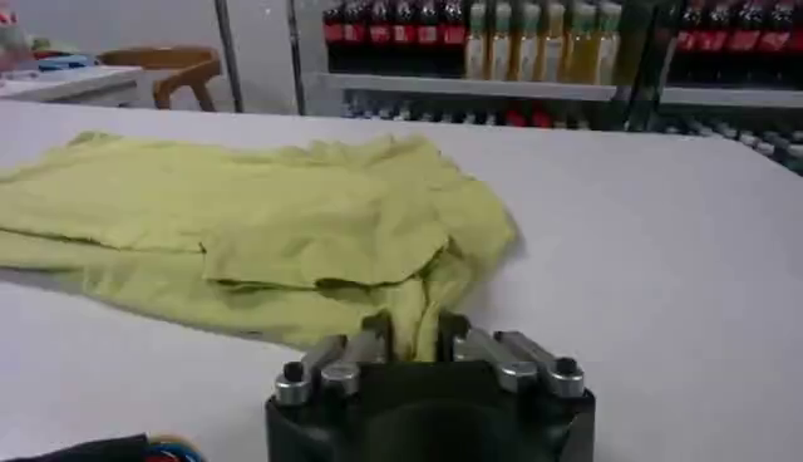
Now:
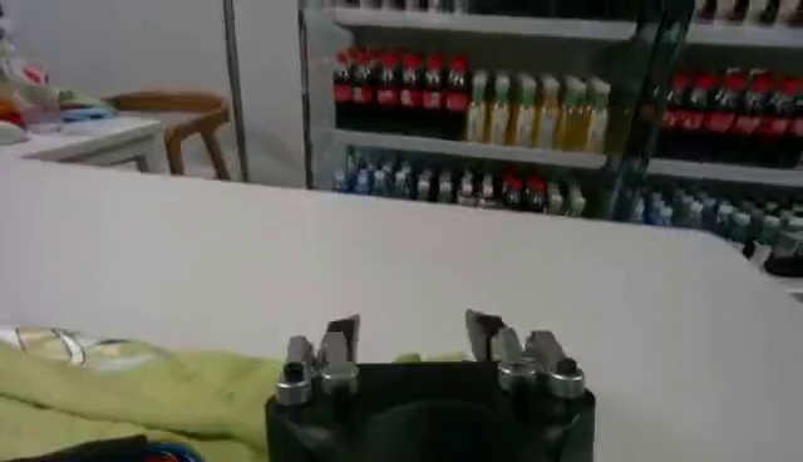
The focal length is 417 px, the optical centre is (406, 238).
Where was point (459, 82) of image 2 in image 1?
[456, 12]
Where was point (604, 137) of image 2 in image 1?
[614, 66]
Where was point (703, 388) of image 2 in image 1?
[712, 276]
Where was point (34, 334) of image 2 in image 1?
out of view
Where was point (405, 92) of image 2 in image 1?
[399, 27]
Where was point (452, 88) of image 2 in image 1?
[448, 19]
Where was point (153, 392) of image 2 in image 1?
[89, 292]
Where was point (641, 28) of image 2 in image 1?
out of view
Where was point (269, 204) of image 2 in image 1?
[244, 129]
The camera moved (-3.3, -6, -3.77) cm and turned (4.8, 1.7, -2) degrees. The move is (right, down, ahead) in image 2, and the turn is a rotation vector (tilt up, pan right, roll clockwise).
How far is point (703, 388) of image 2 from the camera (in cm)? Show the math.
Match in image 1: (712, 276)
Lens distortion: small
With the camera's turn undone = (712, 276) rotated by (-4.8, -1.7, 2) degrees = (695, 321)
Shift in y = 321 − 388 = -67 px
Pixels from centre = 321 − 238 = 83 px
Depth = (focal length × move down − pixels from centre × move ahead) ÷ shift = (417 × (-6) − 83 × (-3.77)) ÷ (-67) = (-2502 − (-312.91)) ÷ (-67) = -2189.09 ÷ (-67) = 32.7 cm
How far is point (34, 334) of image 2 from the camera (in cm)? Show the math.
Match in image 1: out of view, so can't triangulate
Depth by eye ≈ 33.4 cm
